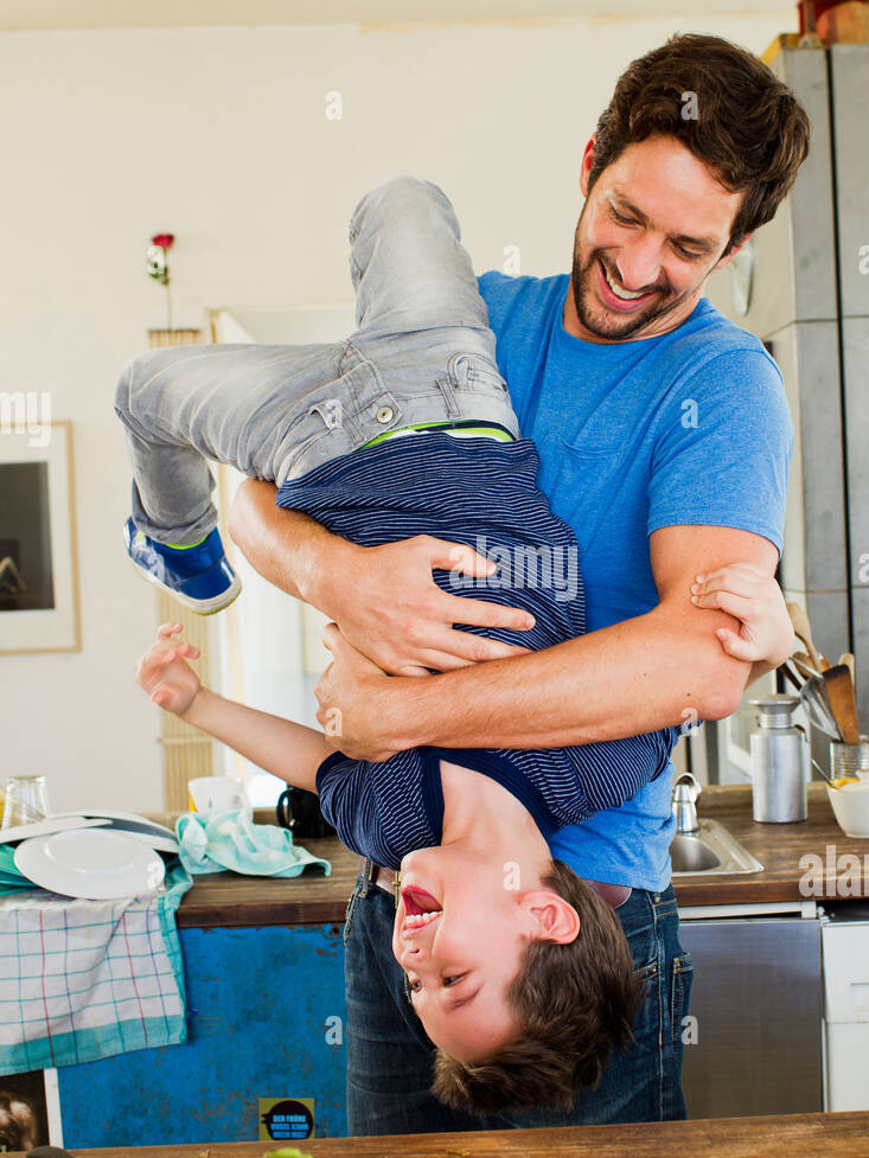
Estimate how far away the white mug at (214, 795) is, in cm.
266.6
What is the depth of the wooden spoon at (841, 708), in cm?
259.2
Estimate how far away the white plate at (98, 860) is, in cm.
221.7
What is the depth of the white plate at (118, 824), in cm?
236.5
